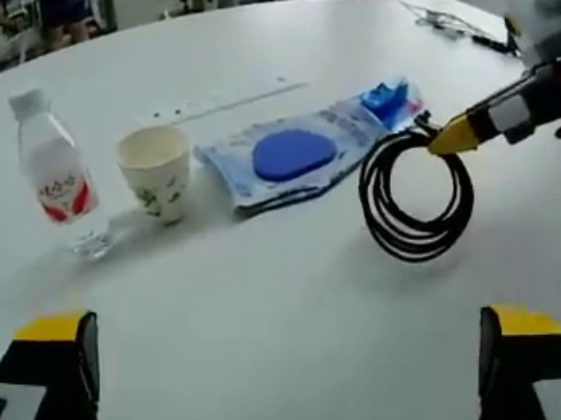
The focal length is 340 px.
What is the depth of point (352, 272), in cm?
29.4
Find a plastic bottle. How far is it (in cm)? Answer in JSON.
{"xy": [57, 174], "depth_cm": 22.2}
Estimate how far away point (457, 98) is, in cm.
57.8
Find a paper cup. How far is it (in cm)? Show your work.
Pixel: (153, 152)
Endpoints: (153, 127), (153, 216)
Span in the image = 216 - 127 = 89 px
Actual span ≈ 8.7 cm
Distance = focal length * actual span / span in the image = 340 * 8.7 / 89 = 33.2 cm
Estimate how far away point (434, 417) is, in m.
0.187
